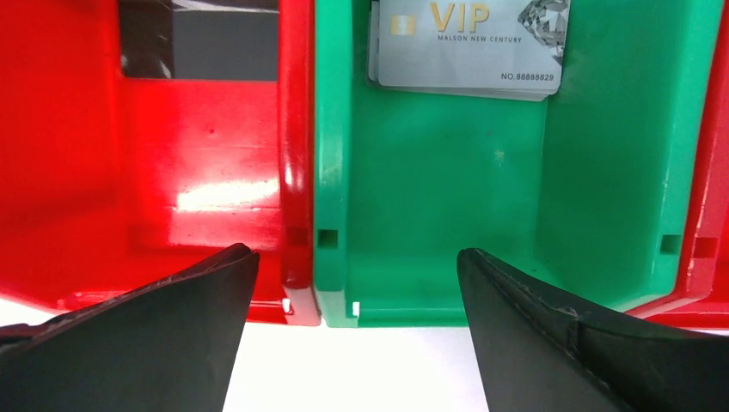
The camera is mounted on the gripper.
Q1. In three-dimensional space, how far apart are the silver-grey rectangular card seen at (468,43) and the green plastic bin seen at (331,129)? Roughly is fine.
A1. 10 cm

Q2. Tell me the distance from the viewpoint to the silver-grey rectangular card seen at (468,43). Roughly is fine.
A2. 17 cm

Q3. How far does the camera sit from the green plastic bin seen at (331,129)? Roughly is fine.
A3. 11 cm

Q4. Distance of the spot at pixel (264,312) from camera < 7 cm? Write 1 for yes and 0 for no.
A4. 0

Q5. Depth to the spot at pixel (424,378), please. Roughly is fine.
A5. 22 cm

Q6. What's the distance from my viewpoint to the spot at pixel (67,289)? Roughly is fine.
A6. 15 cm

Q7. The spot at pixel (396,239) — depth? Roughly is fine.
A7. 20 cm

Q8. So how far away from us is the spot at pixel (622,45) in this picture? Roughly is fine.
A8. 14 cm

